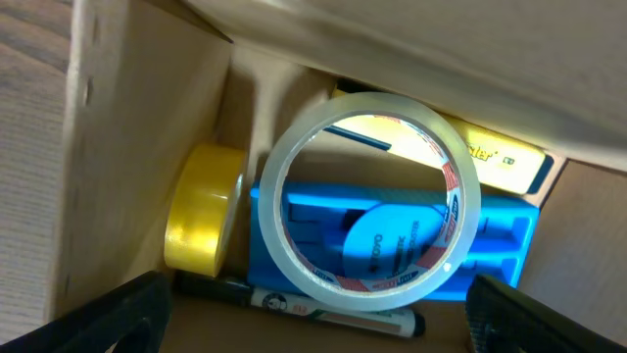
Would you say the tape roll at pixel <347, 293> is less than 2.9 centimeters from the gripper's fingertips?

no

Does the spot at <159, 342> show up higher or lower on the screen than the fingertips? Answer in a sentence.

The spot at <159, 342> is lower in the camera image.

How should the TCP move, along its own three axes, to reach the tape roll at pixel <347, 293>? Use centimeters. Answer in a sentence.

Move the gripper 1.4 centimeters to the right, 3.1 centimeters down and 2.8 centimeters forward.

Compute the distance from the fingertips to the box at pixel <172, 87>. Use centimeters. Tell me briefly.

7.2 centimeters from the fingertips.

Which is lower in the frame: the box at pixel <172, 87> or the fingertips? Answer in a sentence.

The fingertips are lower in the frame.

